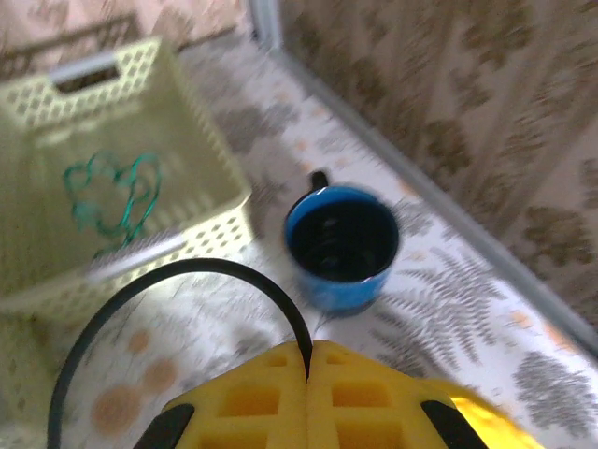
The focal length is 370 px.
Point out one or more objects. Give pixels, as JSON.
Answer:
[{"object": "black cable", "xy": [112, 309]}]

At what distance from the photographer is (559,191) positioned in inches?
12.05

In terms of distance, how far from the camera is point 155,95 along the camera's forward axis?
484mm

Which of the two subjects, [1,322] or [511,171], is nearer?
[1,322]

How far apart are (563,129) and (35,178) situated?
52.7cm

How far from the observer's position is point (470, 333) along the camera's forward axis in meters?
0.31

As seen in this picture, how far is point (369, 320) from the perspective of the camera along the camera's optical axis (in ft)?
1.05

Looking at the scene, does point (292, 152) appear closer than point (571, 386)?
No

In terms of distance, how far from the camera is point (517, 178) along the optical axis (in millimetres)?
338

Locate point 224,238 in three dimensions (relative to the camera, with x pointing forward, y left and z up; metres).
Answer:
(0.334, 0.070, -0.013)

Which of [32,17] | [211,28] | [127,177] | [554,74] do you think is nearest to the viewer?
[554,74]

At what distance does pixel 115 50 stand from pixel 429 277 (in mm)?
433

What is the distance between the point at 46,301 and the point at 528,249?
441mm

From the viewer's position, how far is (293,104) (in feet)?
1.58

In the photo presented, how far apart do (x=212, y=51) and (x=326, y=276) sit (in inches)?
16.34

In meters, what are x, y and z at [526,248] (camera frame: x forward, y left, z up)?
(0.369, -0.229, -0.025)

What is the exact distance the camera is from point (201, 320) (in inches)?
12.98

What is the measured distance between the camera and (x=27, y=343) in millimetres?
292
